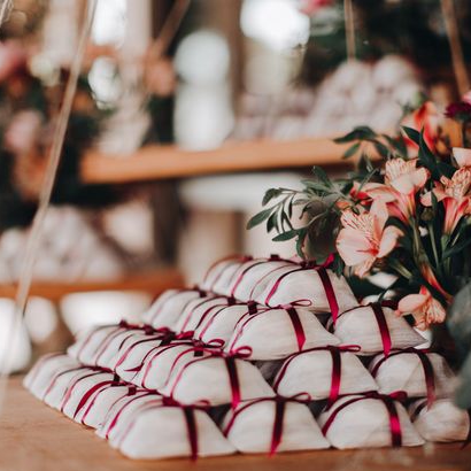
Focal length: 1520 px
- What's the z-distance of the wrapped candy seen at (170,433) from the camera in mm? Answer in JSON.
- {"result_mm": 818}
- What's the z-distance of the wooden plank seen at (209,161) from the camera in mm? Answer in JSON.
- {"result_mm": 1707}
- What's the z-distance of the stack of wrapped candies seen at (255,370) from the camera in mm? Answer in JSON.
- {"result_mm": 862}
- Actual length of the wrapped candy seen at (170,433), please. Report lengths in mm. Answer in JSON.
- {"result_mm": 65}
